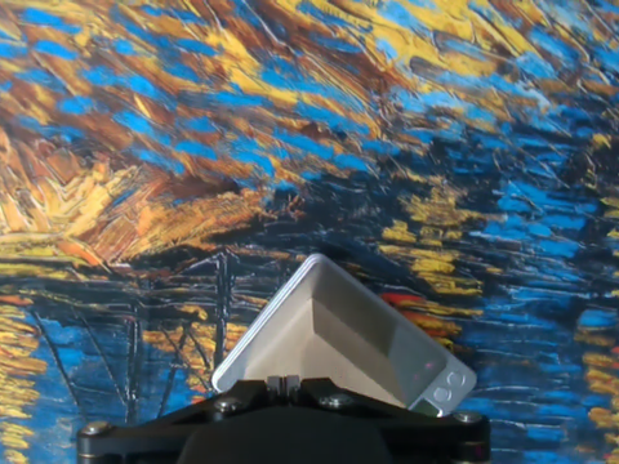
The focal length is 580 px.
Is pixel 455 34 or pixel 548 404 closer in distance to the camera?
pixel 455 34

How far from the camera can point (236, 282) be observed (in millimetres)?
350

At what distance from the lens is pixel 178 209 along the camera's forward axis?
1.110 ft

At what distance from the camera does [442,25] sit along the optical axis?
32.7 cm

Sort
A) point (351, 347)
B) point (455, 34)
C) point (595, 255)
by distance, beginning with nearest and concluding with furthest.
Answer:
point (351, 347) → point (455, 34) → point (595, 255)

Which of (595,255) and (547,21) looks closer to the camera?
(547,21)

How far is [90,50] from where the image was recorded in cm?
32.4

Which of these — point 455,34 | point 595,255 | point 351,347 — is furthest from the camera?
point 595,255

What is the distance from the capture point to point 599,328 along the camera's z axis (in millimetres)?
360

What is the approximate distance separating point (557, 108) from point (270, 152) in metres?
0.17

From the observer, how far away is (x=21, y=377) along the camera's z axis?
0.36 meters

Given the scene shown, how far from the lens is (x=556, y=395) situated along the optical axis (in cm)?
36.6

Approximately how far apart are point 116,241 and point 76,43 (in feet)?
0.38

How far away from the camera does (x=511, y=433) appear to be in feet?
1.22

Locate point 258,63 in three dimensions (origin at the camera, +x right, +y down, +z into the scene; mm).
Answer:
(-29, -95, 328)

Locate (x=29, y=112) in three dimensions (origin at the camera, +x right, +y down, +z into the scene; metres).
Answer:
(-0.160, -0.068, 0.329)

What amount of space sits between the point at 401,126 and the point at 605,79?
0.385 ft

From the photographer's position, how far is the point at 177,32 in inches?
12.73

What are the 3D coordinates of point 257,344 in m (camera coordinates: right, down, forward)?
(-0.030, 0.065, 0.333)

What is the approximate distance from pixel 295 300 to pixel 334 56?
0.14m

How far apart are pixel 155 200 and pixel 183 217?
19mm

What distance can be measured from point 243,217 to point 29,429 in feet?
0.63
